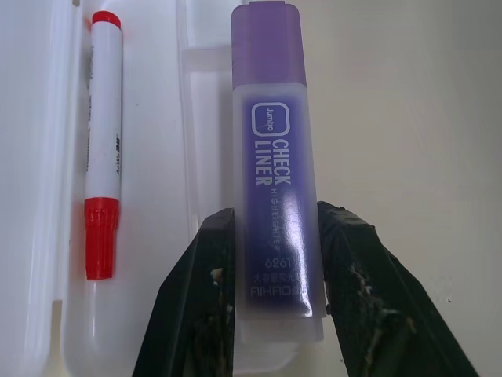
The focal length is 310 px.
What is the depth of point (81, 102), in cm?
15.3
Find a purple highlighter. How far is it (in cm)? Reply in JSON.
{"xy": [274, 158], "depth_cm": 9.3}
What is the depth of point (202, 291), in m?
0.062
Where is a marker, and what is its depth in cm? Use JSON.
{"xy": [103, 158], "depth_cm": 14.0}
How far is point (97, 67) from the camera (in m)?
0.153
